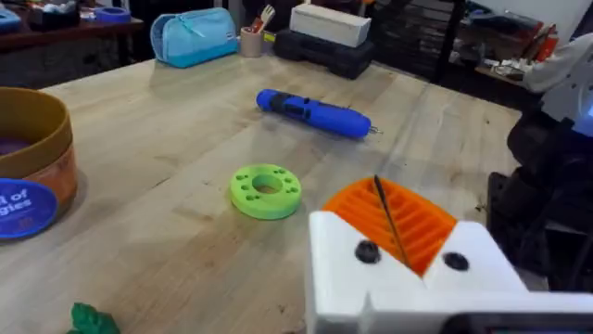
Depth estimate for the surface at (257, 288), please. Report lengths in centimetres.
31.2 centimetres
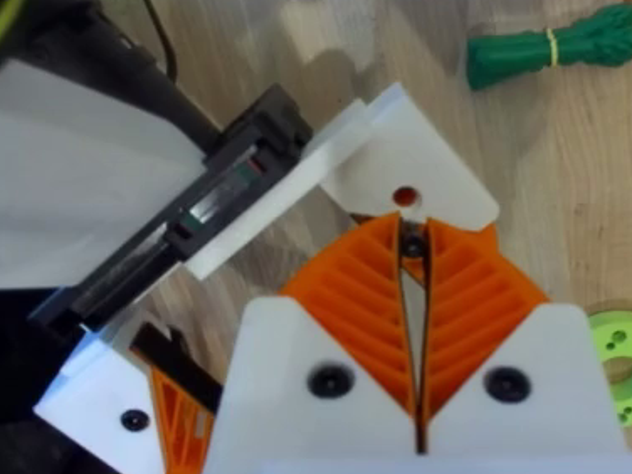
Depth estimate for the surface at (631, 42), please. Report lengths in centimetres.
29.6 centimetres
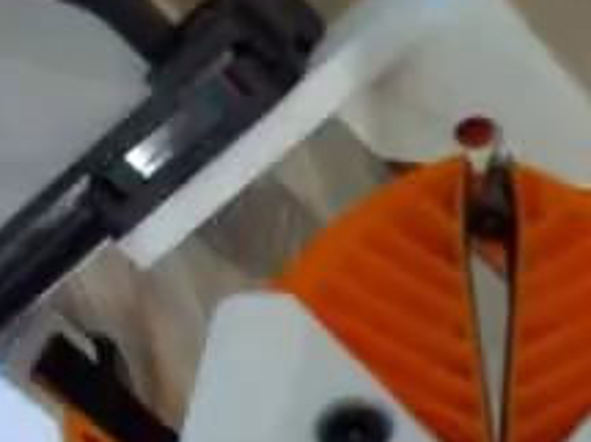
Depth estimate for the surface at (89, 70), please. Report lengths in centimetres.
17.0 centimetres
